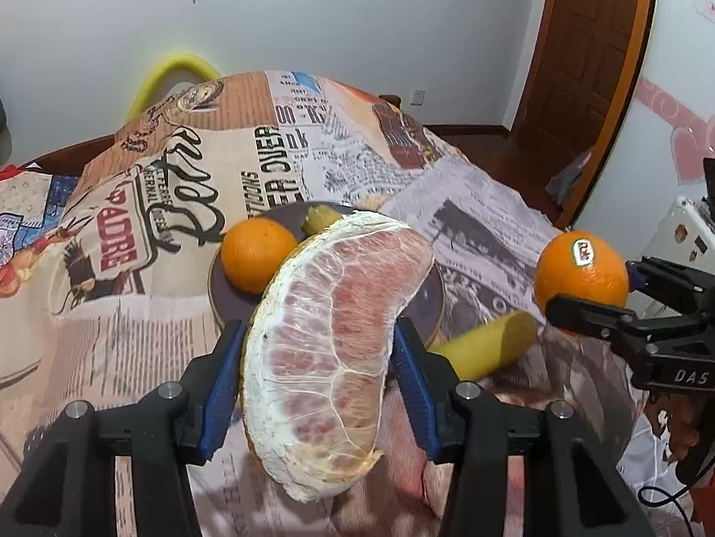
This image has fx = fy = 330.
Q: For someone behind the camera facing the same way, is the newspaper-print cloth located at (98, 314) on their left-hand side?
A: Yes
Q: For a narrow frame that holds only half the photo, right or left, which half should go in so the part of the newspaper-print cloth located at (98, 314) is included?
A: Left
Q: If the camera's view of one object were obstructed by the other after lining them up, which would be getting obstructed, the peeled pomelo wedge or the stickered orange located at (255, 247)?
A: The stickered orange
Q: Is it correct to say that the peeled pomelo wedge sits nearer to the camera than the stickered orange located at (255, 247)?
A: Yes
